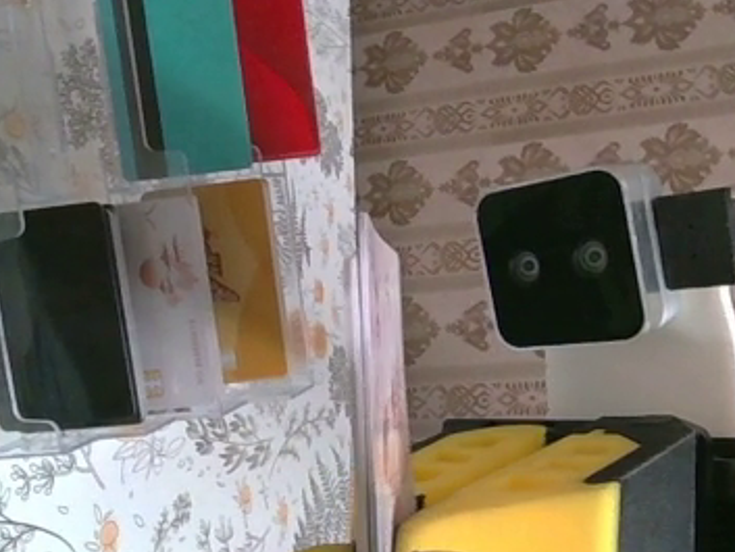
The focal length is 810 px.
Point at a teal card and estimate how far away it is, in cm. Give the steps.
Pixel: (188, 1)
Edges: (155, 75), (240, 63)
Span in pixels = √((240 - 155)² + (75 - 63)²) = 86 px
True span ≈ 3.5 cm
Depth = focal length · true span / span in pixels = 810 · 3.5 / 86 = 33.0 cm
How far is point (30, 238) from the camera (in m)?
0.31
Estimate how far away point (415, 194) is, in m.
0.82
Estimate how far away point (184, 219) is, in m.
0.33
